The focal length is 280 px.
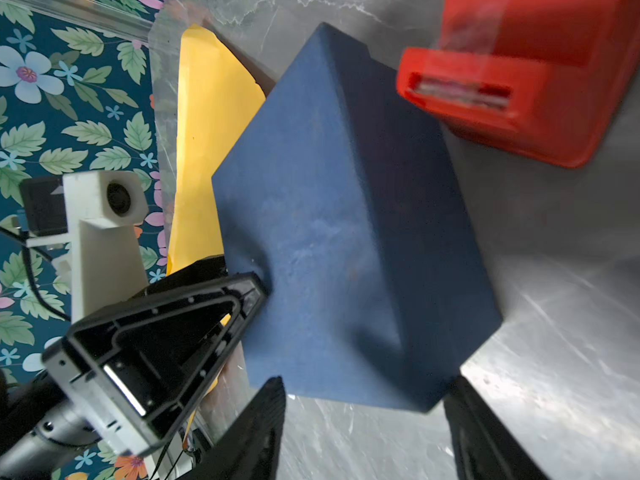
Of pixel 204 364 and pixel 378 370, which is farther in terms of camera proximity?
pixel 204 364

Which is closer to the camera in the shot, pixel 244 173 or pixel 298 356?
pixel 298 356

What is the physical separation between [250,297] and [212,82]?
1.063 ft

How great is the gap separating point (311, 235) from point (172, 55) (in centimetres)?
54.0

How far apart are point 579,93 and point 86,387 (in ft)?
0.73

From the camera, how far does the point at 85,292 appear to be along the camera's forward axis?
17.5 centimetres

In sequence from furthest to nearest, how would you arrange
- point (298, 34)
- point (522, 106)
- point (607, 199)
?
point (298, 34) > point (607, 199) > point (522, 106)

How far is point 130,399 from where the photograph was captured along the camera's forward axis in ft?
0.50

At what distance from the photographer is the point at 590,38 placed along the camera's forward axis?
2.45 inches

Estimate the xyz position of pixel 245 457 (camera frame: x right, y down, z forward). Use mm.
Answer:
(-16, 46, 69)

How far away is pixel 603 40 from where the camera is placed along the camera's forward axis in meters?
0.06

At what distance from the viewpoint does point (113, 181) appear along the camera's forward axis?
0.19 meters

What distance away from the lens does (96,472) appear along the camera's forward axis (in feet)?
2.30

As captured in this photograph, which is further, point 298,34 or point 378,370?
point 298,34

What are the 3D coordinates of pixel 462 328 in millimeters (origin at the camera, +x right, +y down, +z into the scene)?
(56, 32, 104)

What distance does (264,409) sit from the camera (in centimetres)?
8.2

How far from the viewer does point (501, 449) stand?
5.8 centimetres

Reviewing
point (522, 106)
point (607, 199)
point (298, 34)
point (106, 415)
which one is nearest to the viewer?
point (522, 106)

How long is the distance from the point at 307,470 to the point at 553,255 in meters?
0.29

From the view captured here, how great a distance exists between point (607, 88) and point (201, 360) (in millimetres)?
197

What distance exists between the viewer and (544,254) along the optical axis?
0.11 m

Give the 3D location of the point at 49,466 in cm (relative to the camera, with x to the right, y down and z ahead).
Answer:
(-14.8, 11.7, 18.9)

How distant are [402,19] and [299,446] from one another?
35.0 cm
